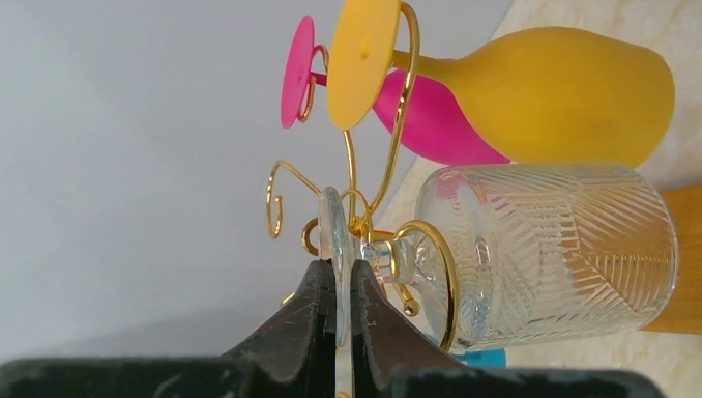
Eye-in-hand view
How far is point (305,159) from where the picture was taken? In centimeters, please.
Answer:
About 72.0 cm from the camera.
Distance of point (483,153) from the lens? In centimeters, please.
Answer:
It's 33.2 cm away.
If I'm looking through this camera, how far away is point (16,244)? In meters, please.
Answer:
Close to 0.693 m.
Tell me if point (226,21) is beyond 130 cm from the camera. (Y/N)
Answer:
N
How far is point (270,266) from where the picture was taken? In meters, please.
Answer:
I'd estimate 0.905 m.
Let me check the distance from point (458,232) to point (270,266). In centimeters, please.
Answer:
Close to 79.2 cm.
